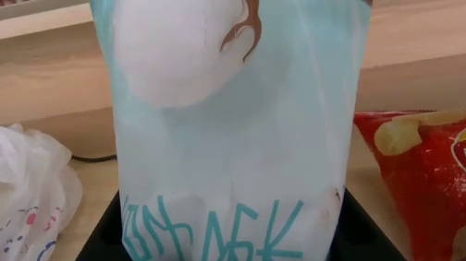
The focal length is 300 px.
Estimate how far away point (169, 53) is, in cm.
6.4
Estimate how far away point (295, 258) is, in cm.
7.2
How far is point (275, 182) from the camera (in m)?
0.07
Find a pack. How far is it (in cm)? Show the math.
Location: (230, 157)
Endpoints: (118, 158), (348, 158)
Size in the image = 348 - 118 = 230 px
Physical size: about 5.6 cm
Depth = focal length * physical size / size in the image = 300 * 5.6 / 230 = 7.3 cm
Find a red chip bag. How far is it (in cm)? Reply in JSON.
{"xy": [443, 203], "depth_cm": 19.9}
